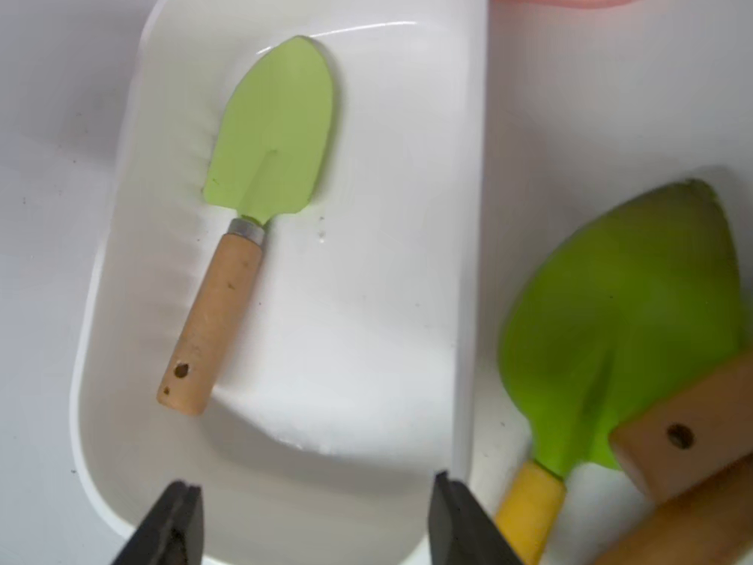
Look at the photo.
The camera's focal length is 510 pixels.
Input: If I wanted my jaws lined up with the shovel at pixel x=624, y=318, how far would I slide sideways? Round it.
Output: 12 cm right
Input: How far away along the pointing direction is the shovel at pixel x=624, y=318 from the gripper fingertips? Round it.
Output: 9 cm
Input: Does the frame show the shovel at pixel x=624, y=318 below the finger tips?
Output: no
